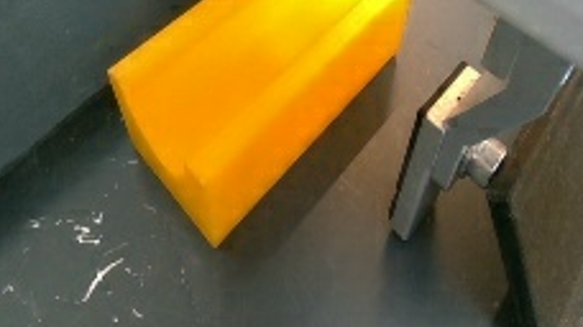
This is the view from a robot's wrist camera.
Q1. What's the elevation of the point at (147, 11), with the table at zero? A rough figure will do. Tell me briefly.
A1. It's 18mm up.

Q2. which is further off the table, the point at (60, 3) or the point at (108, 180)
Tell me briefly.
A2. It's the point at (60, 3).

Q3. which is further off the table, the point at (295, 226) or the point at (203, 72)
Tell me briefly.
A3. It's the point at (203, 72).

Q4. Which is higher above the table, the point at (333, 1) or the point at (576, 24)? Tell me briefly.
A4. It's the point at (576, 24).

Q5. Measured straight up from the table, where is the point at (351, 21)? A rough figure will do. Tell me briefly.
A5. It's 27mm up.

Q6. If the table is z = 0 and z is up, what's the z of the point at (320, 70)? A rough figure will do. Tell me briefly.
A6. Its height is 24mm.

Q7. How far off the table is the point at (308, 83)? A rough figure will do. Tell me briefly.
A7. It's 24mm up.

